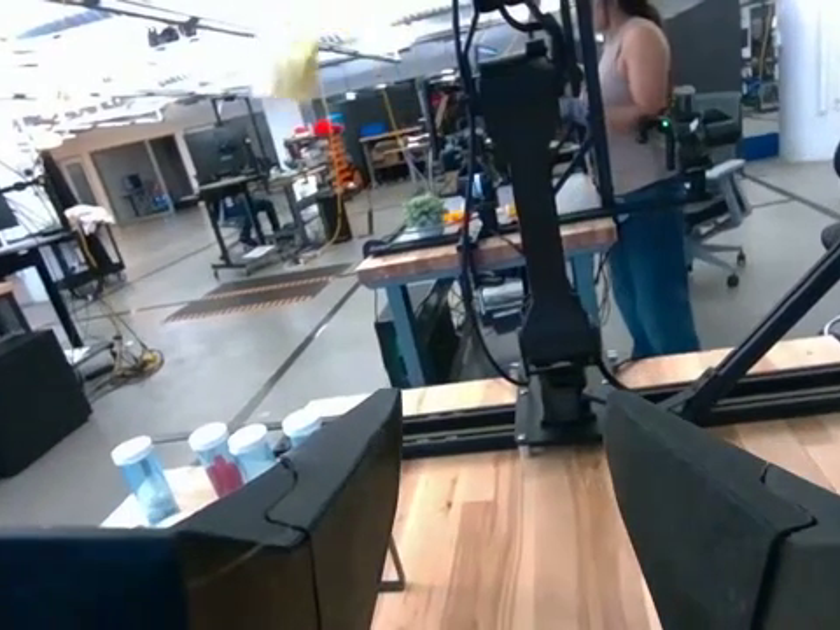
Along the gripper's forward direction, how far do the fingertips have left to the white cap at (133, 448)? 25 cm
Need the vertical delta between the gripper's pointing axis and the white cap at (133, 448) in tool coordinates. down by 17 cm
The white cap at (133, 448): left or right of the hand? left
